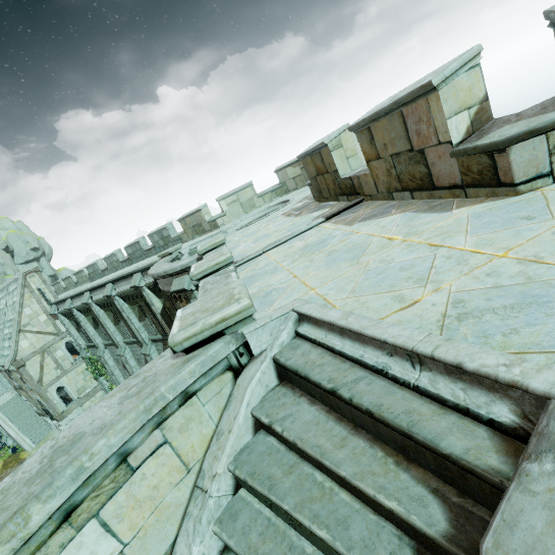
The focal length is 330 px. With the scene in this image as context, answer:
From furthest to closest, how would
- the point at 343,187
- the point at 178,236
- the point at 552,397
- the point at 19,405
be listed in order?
the point at 19,405 → the point at 178,236 → the point at 343,187 → the point at 552,397

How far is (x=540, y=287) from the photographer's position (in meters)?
2.11

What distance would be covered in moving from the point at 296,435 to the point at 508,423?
1444 mm

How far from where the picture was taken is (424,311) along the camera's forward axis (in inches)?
95.0

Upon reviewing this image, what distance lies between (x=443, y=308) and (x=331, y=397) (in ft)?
3.37

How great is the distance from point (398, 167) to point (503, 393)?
14.7ft

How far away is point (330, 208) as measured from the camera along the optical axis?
807cm

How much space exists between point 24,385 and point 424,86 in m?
34.7

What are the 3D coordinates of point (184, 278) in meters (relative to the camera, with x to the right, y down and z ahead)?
(-3.03, 0.04, 10.46)

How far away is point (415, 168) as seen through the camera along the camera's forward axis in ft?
16.1

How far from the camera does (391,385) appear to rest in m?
2.10

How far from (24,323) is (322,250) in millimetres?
29759

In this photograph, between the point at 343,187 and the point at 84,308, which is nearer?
the point at 343,187

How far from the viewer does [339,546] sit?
192 cm

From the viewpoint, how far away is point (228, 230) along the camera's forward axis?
49.8ft

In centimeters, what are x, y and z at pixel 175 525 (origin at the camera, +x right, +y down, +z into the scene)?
(-94, 230, 292)

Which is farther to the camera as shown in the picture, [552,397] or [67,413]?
[67,413]

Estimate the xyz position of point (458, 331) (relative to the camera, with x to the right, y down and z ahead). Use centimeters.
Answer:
(111, 33, 206)

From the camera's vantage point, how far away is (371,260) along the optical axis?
3777 mm

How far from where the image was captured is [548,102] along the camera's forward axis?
3553mm

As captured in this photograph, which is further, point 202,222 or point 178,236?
point 178,236

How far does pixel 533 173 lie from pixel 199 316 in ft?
12.2

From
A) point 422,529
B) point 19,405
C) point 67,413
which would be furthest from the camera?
point 19,405
